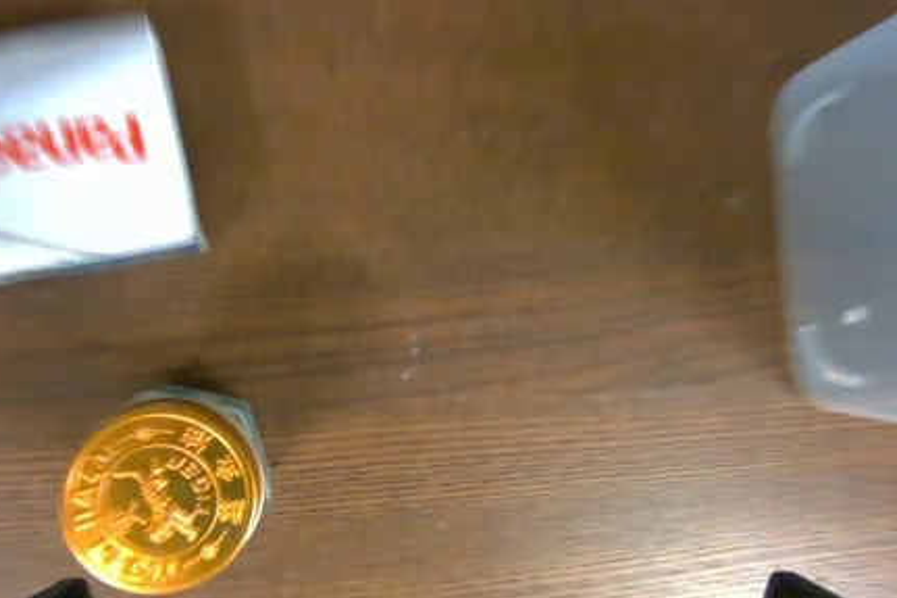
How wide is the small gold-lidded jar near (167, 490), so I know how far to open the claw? 4.1 cm
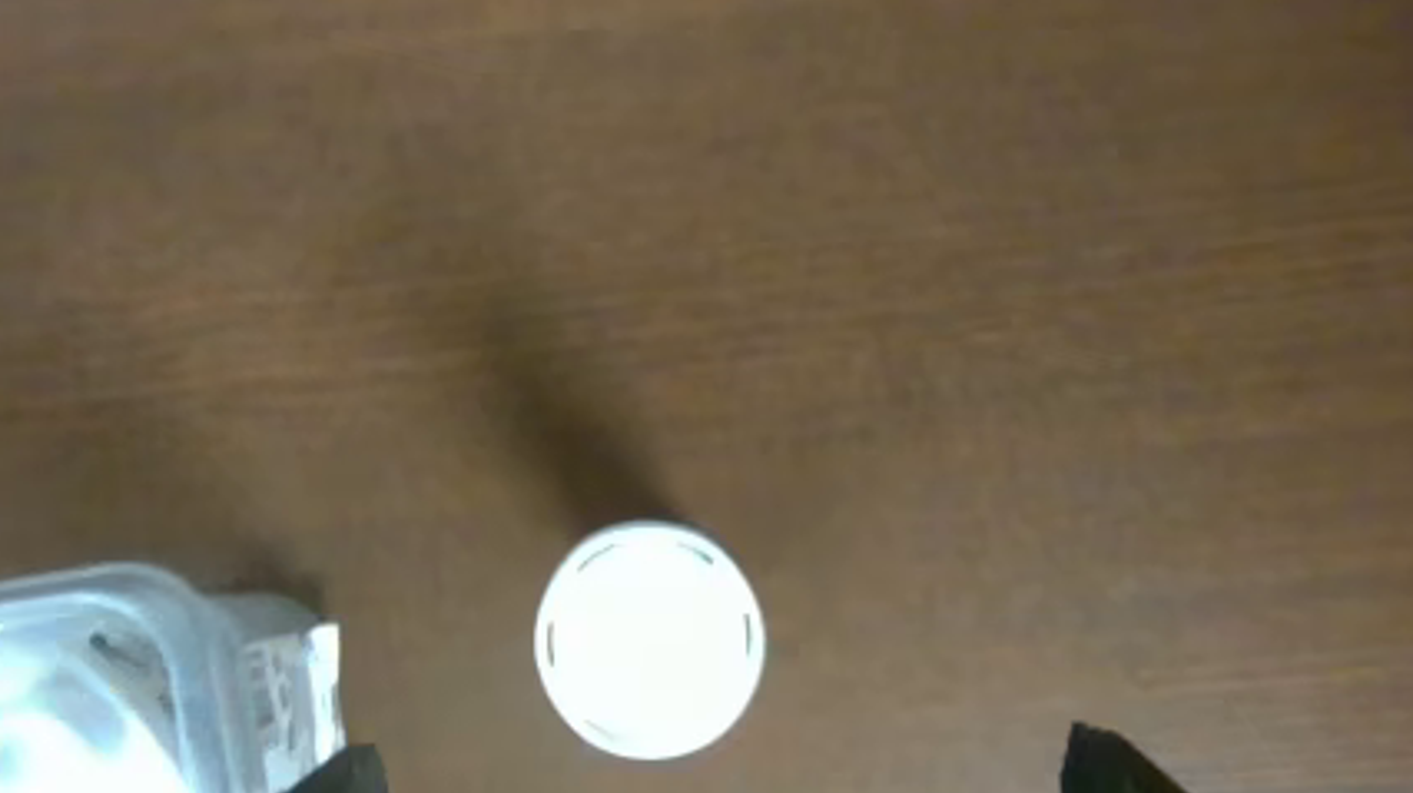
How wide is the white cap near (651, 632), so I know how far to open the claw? 3.4 cm
